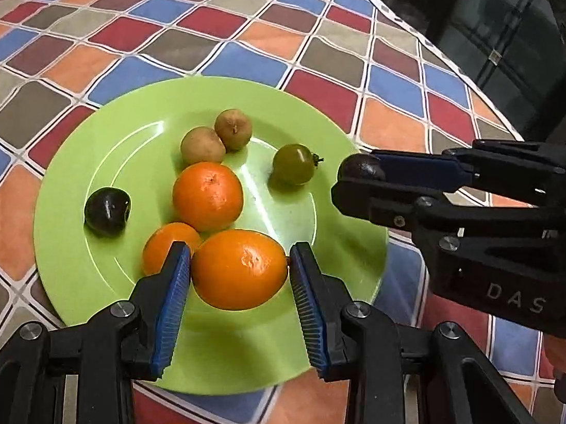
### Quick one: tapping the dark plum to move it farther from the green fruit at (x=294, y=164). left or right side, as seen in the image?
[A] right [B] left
A

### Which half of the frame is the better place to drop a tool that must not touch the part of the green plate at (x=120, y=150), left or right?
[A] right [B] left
A

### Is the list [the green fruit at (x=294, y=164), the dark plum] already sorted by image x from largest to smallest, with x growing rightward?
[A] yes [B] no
A

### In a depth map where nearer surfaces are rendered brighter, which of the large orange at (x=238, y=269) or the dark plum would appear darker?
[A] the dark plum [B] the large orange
A

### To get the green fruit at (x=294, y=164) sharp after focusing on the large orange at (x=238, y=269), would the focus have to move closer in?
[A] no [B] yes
A

